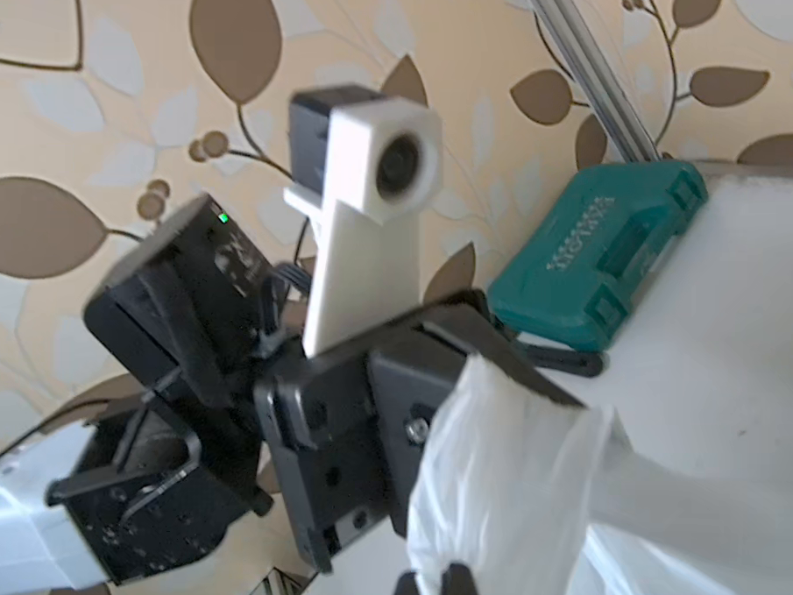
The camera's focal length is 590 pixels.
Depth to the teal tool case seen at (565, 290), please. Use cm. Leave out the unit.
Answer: 66.7
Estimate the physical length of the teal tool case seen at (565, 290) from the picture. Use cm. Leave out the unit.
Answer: 24.4
